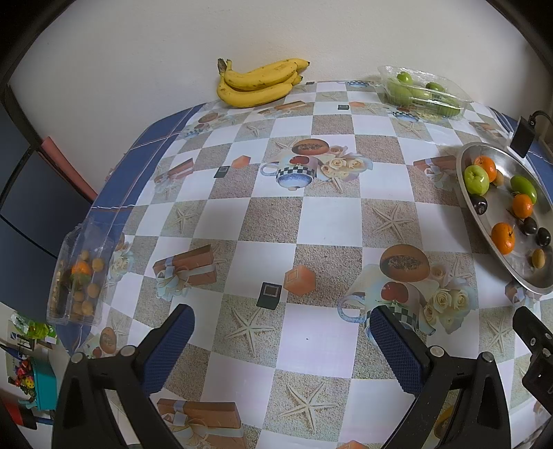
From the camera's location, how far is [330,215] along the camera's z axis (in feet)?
0.73

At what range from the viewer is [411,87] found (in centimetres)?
24.4

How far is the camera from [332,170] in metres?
0.25

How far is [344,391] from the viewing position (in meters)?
0.14

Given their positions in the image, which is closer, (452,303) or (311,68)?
(452,303)

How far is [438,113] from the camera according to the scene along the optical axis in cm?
26.0

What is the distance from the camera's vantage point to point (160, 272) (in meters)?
0.24

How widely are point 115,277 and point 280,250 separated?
26.9cm

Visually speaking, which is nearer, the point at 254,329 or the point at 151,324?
the point at 254,329

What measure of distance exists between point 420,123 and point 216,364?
0.45m

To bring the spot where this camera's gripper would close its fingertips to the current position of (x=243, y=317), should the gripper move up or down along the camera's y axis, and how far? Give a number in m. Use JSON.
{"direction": "down", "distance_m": 0.036}

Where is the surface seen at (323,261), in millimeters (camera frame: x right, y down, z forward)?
(41, 17, 200)

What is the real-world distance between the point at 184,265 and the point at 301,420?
0.21 meters

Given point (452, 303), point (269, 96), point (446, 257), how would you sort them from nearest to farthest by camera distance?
point (452, 303)
point (446, 257)
point (269, 96)

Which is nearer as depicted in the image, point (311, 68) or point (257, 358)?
point (257, 358)

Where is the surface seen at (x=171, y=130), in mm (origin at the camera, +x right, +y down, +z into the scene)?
(-290, -301, 452)

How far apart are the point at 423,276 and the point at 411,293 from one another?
2.1cm

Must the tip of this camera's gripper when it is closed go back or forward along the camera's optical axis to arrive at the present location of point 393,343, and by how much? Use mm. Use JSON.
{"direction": "back", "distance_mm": 54}

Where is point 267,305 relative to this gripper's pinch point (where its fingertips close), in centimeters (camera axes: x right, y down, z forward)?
(-1.2, 2.3, 6.1)

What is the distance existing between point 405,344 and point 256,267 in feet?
0.54

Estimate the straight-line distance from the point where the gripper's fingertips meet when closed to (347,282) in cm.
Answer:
8.2

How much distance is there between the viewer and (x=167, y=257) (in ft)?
0.82

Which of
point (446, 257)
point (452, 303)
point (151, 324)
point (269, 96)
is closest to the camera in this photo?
point (452, 303)

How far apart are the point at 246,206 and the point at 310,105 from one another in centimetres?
25.0

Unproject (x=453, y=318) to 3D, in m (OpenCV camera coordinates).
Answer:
(0.161, 0.070, 0.139)

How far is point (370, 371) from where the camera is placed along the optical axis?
0.14 metres

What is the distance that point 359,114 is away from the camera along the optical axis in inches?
11.59
